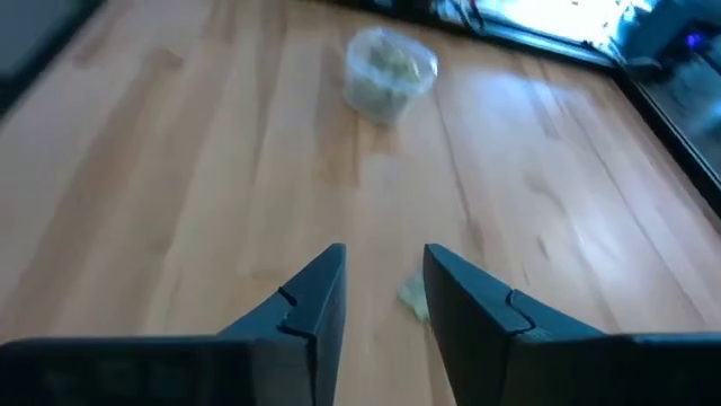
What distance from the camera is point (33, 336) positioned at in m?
0.195

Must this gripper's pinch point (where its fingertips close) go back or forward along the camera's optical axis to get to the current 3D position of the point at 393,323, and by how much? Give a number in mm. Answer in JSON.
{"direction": "forward", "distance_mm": 143}

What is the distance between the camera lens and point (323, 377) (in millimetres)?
70

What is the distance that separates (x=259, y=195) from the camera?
0.288 m

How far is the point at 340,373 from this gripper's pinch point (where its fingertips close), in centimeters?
14.5

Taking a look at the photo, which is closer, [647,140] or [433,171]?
[433,171]

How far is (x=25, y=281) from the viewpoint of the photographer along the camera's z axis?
0.687 feet

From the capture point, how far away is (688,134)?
20.88 inches

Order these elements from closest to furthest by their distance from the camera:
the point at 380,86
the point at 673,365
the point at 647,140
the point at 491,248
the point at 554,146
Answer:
1. the point at 673,365
2. the point at 491,248
3. the point at 380,86
4. the point at 554,146
5. the point at 647,140

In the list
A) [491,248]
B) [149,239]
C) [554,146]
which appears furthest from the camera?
[554,146]

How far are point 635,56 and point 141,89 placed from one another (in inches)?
29.83

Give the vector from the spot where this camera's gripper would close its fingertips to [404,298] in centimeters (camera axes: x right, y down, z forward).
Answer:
(2.3, 5.1, 15.5)

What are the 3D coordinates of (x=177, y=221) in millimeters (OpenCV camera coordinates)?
(-127, 14, 256)

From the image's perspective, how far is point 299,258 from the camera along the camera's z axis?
10.38 inches

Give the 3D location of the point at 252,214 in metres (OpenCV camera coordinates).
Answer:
(-0.079, 0.010, 0.275)

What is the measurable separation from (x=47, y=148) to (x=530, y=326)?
0.331m

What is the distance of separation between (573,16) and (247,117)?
0.656 m

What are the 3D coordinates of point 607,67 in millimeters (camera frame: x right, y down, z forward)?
(410, -220, 597)

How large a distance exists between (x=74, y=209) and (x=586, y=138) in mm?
540

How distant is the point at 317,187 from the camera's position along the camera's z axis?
1.008 feet

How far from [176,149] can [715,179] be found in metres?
0.611

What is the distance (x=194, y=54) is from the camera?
37.1 centimetres

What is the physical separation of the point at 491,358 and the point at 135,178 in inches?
10.98

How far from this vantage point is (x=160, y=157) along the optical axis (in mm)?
285

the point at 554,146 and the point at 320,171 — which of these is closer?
the point at 320,171

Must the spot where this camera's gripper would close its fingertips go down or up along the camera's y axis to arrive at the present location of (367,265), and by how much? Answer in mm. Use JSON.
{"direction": "down", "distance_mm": 29}

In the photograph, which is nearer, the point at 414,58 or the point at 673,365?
the point at 673,365
